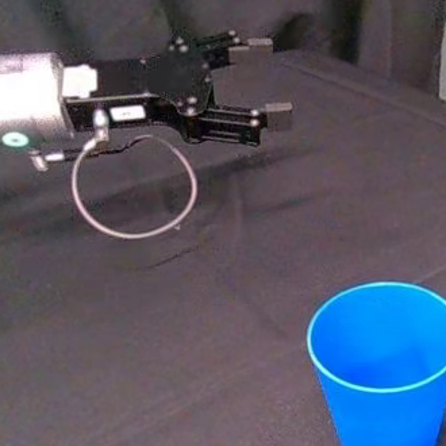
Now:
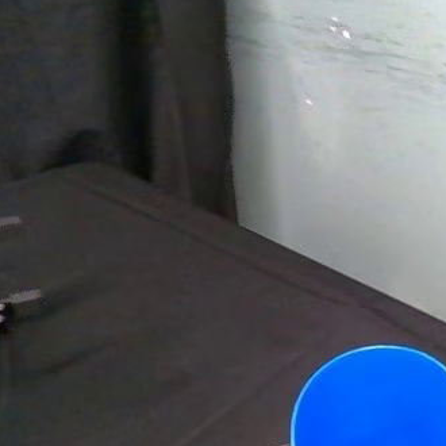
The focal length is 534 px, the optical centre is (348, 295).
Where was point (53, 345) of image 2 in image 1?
[279, 188]
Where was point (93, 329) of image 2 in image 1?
[316, 179]
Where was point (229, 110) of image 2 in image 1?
out of view
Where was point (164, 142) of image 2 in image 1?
[372, 33]
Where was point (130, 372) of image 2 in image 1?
[356, 216]
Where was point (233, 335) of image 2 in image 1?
out of view
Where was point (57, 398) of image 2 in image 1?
[286, 230]
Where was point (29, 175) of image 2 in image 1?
hidden
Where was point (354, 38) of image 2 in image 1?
out of view
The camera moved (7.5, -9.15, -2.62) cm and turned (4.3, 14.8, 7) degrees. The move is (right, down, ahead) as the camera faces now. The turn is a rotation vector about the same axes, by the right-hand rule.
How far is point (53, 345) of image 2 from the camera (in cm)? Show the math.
Same point in image 1: (279, 188)
Lens distortion: small
Without the rotation = (279, 188) rotated by (-4.3, -14.8, -7) degrees = (121, 242)
Parallax in y = 242 - 345 = -103 px
Pixels from centre = 242 - 295 = -53 px
Depth = (focal length * move down - pixels from centre * move ahead) / parallax = (534 * (-9.15) - (-53) * (-2.62)) / (-103) = (-4886.1 - 138.86) / (-103) = -5024.96 / (-103) = 48.8 cm
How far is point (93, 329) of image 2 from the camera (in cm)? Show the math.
Same point in image 1: (316, 179)
Lens distortion: small
Without the rotation = (316, 179) rotated by (-4.3, -14.8, -7) degrees = (161, 229)
Parallax in y = 229 - 329 = -100 px
Pixels from centre = 229 - 295 = -66 px
Depth = (focal length * move down - pixels from centre * move ahead) / parallax = (534 * (-9.15) - (-66) * (-2.62)) / (-100) = (-4886.1 - 172.92) / (-100) = -5059.02 / (-100) = 50.6 cm
